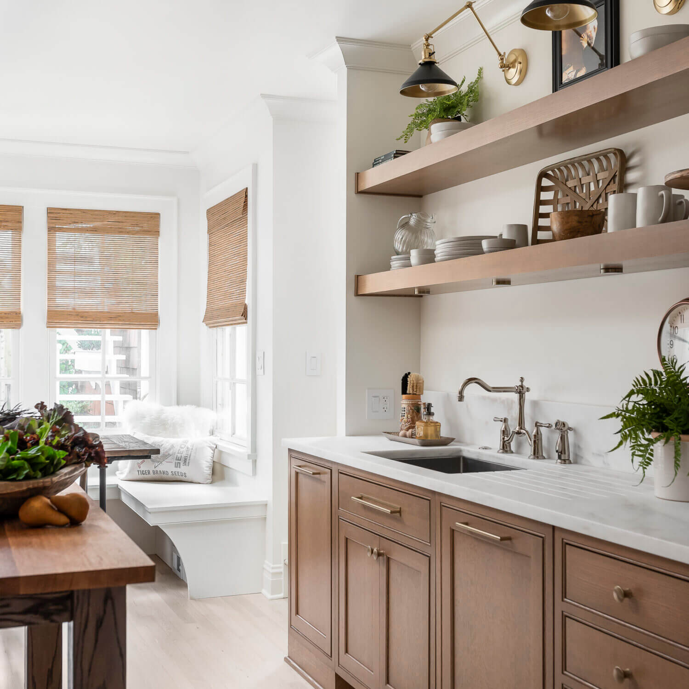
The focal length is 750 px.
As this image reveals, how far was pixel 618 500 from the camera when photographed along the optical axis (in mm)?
1807

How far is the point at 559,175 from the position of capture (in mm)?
2566

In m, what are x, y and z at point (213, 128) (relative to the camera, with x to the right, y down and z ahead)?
(-0.82, -1.35, 4.67)

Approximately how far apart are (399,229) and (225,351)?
83.7 inches

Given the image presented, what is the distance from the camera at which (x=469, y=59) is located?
313 cm

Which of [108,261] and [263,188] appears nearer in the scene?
[263,188]

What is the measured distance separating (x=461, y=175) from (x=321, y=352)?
1.48 m

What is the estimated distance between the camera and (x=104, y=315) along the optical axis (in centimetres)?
514

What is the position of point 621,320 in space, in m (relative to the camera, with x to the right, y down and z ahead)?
(0.87, -0.08, 2.33)

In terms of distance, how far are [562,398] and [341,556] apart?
0.97 meters

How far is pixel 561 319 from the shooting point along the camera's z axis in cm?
258

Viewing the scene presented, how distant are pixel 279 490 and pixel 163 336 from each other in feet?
5.68

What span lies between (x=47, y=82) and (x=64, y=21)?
837 mm

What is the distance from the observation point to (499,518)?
6.20 ft

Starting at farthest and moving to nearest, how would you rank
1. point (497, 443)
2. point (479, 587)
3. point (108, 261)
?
point (108, 261) > point (497, 443) > point (479, 587)

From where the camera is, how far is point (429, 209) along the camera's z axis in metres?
3.43

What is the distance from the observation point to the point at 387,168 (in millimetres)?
3119

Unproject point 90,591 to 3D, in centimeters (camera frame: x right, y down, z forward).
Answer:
(-48, 46, 140)

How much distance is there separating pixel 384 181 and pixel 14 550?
214 cm

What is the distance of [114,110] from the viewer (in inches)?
169

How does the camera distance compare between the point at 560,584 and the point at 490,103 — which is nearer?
the point at 560,584

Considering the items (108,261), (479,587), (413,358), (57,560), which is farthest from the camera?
(108,261)

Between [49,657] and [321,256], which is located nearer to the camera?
[49,657]
